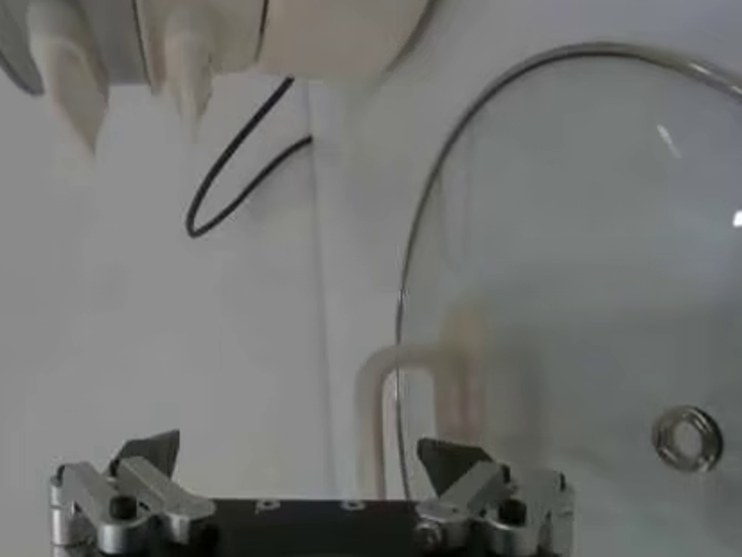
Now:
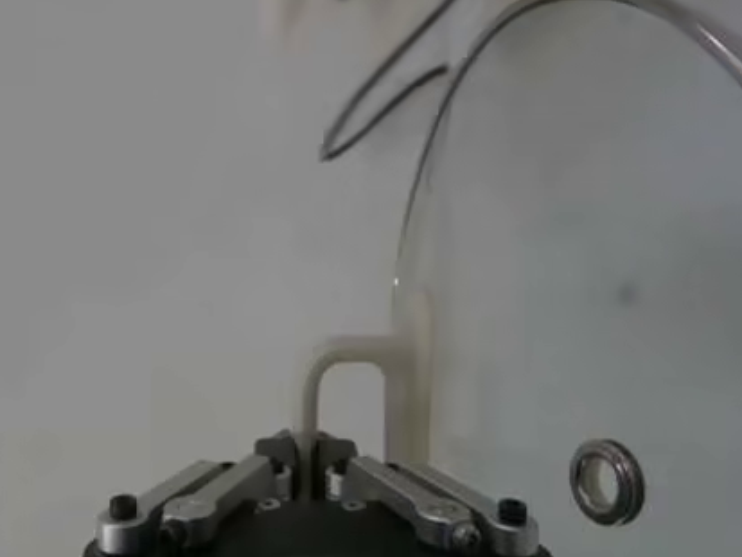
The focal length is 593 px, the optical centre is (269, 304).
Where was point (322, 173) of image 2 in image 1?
[192, 247]
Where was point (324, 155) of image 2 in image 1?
[191, 232]
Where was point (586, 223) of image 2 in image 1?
[397, 287]
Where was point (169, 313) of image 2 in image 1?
[45, 398]
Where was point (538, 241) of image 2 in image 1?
[371, 303]
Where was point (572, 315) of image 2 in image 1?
[396, 375]
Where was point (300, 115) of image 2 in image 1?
[164, 194]
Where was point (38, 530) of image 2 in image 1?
out of view
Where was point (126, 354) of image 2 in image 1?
[2, 444]
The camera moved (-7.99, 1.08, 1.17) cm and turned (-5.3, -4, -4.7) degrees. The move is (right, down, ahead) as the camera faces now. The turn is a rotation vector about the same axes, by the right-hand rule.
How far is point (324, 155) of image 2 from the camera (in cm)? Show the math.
In image 1: (191, 232)
Lens distortion: small
With the camera's turn undone = (191, 232) rotated by (5.3, 4, 4.7) degrees = (240, 172)
Shift in x = 240 - 324 = -84 px
Pixels from centre = 240 - 269 = -29 px
Depth = (focal length * move right - pixels from centre * move ahead) / shift = (593 * (-7.99) - (-29) * 1.17) / (-84) = (-4738.07 - (-33.93)) / (-84) = -4704.14 / (-84) = 56.0 cm
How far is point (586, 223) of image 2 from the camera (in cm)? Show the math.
In image 1: (397, 287)
Lens distortion: small
With the camera's turn undone = (397, 287) rotated by (5.3, 4, 4.7) degrees = (445, 244)
Shift in x = 445 - 586 = -141 px
Pixels from centre = 445 - 269 = 176 px
Depth = (focal length * move right - pixels from centre * move ahead) / shift = (593 * (-7.99) - 176 * 1.17) / (-141) = (-4738.07 - 205.92) / (-141) = -4943.99 / (-141) = 35.1 cm
